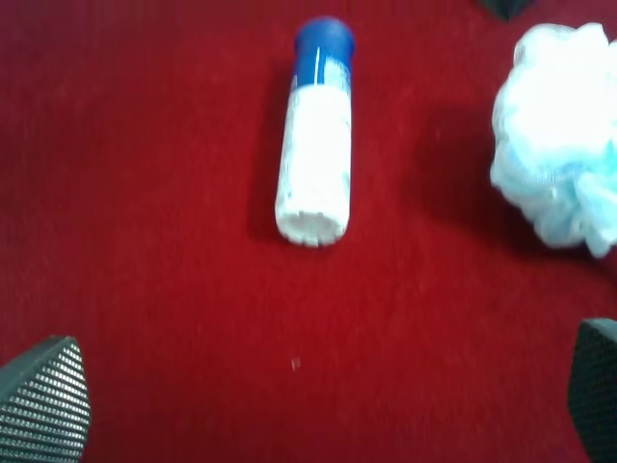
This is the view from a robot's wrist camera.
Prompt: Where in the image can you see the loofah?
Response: (563, 135)

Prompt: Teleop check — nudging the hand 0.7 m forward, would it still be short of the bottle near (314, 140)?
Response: No.

